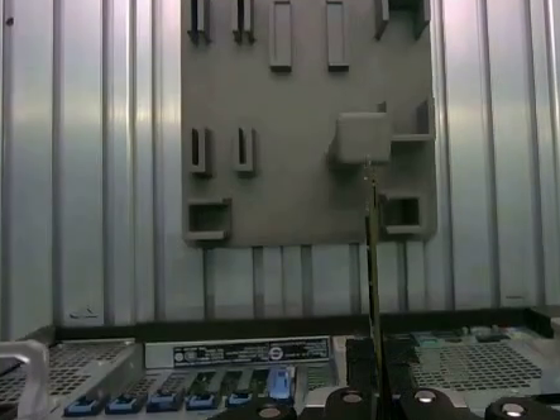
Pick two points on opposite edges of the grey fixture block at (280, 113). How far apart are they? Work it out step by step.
True size: about 20.1 cm
Edges: (182, 115), (433, 112)
Size in the image = sqrt((433 - 182)^2 + (115 - 112)^2) = 251 px
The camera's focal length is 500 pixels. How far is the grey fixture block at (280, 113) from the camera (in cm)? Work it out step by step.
Distance = focal length * true size / size in the image = 500 * 20.1 / 251 = 40.0 cm
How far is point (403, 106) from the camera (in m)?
0.419
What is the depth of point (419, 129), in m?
0.408
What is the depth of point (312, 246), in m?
0.412
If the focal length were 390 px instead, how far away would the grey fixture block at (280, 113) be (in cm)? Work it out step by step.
Distance = focal length * true size / size in the image = 390 * 20.1 / 251 = 31.2 cm
